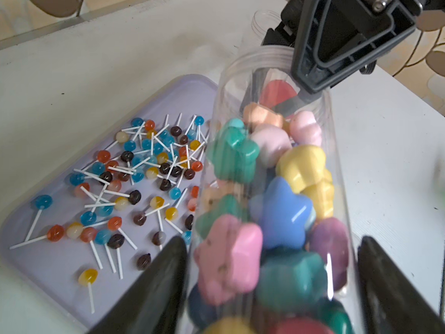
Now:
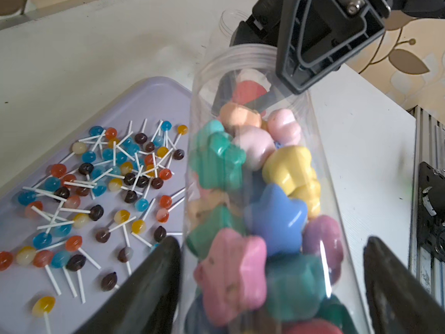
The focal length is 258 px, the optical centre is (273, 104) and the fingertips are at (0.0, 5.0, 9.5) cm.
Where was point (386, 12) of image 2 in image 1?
[418, 9]
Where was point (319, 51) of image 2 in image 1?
[342, 51]
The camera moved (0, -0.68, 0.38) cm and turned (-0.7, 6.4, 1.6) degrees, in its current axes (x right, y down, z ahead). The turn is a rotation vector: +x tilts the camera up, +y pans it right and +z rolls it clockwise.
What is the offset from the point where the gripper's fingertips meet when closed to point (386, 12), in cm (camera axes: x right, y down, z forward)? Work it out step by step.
In image 1: (418, 9)
Lens distortion: small
With the camera's turn undone = (418, 9) rotated by (0.7, -6.4, -1.6) degrees = (380, 7)
Shift in x = 380 - 386 = -6 px, too small to triangulate
Depth by eye: about 16.2 cm
Right of the camera: about 7.1 cm
Down from the camera: about -5.4 cm
From the fingertips = (right, down, depth) - fingertips = (7.1, -5.4, 16.2) - (0.0, 5.0, 9.5) = (7.1, -10.4, 6.7) cm
Would the fingertips close on that exact spot? no
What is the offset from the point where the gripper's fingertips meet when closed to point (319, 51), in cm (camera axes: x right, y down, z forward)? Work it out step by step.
In image 1: (342, 51)
Lens distortion: small
With the camera's turn undone = (342, 51) rotated by (0.7, -6.4, -1.6) degrees = (311, 47)
Shift in x = 311 - 319 = -8 px, too small to triangulate
Depth by eye: about 14.7 cm
Right of the camera: about 2.6 cm
Down from the camera: about -2.8 cm
From the fingertips = (right, down, depth) - fingertips = (2.6, -2.8, 14.7) - (0.0, 5.0, 9.5) = (2.6, -7.8, 5.2) cm
Would the fingertips close on that exact spot? no
